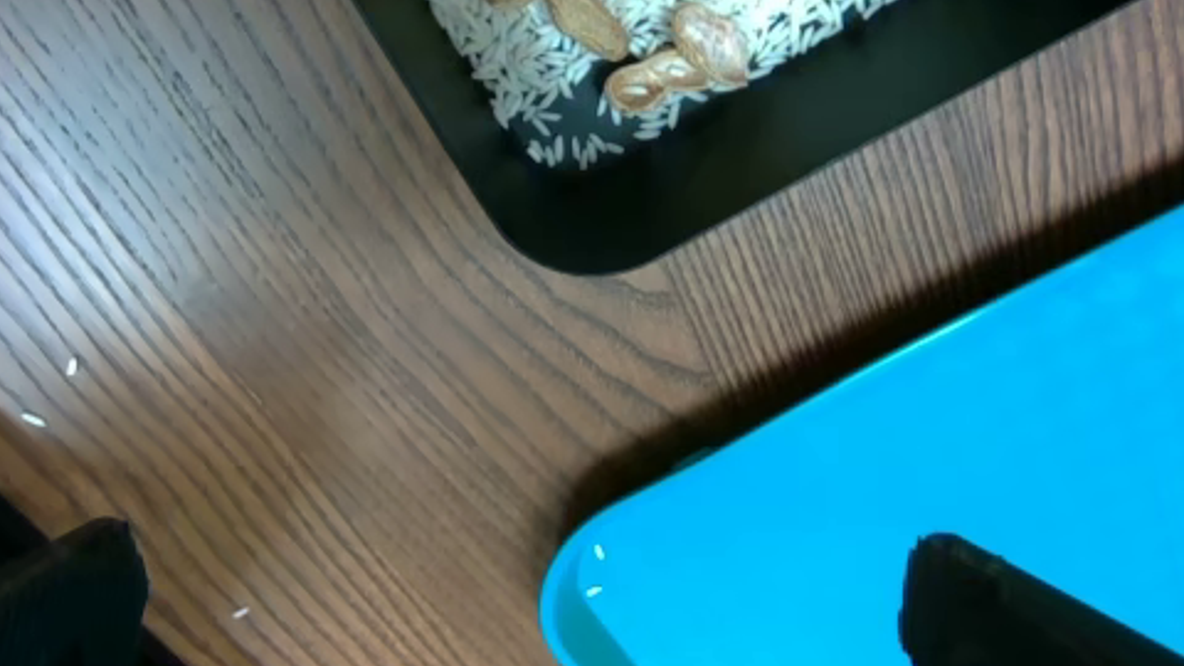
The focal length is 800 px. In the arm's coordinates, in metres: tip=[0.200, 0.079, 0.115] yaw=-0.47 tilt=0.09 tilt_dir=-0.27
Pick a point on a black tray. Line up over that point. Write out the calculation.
Black tray: at (548, 228)
Where the gripper would land: (481, 210)
Offset right in the picture: about 0.015 m
Offset up in the picture: about 0.003 m
Picture right, in the arm's axes = (cos(yaw), sin(yaw)) = (cos(-0.47), sin(-0.47)) = (0.892, -0.453)
Picture up, in the arm's axes = (-sin(yaw), cos(yaw)) = (0.453, 0.892)
Move = offset right * picture right + offset up * picture up = 0.015 * (0.892, -0.453) + 0.003 * (0.453, 0.892) = (0.015, -0.004) m
Goal = tip + move = (0.200, 0.079) + (0.015, -0.004) = (0.215, 0.075) m
Length of the move = sqrt(0.015^2 + (-0.004)^2) = 0.016 m
Lined up before the move (within 0.02 m)? 0.016 < 0.02, so yes
